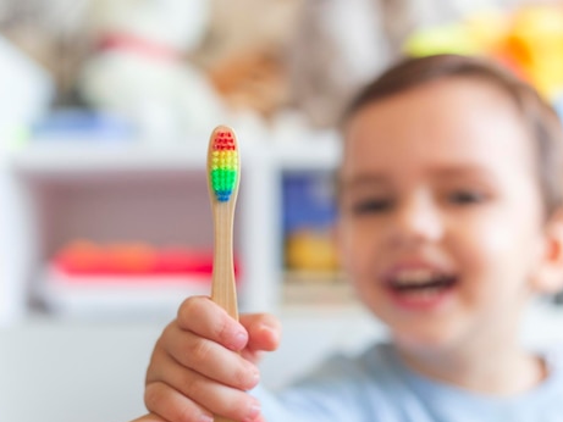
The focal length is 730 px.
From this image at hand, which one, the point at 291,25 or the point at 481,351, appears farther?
the point at 291,25

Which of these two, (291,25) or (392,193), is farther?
(291,25)

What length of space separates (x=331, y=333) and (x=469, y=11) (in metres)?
0.64

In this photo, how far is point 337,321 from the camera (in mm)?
778

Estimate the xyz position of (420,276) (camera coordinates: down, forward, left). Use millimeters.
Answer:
(44, 485, -94)

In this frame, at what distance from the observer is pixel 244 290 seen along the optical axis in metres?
0.90

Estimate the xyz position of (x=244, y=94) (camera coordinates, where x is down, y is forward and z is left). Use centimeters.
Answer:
(-18, 113, 6)

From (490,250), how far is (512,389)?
123mm

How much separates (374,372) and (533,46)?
1.89 feet

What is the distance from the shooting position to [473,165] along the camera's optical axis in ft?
1.61

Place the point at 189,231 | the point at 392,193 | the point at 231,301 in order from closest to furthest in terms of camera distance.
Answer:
the point at 231,301
the point at 392,193
the point at 189,231

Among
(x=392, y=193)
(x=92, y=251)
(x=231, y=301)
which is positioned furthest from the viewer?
(x=92, y=251)

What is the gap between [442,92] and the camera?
1.66 ft

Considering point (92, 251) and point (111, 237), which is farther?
point (111, 237)

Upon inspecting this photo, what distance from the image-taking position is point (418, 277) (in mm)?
484

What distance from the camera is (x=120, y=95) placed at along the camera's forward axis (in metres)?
1.06

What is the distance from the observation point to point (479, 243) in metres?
0.49

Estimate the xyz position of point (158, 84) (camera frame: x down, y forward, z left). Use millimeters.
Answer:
(-185, 1070, 180)

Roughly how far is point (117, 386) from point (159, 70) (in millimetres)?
777

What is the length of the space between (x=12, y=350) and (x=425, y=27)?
668mm

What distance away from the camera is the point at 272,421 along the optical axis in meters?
0.38

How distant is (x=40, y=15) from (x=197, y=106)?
372 mm

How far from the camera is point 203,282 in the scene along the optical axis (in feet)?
2.95
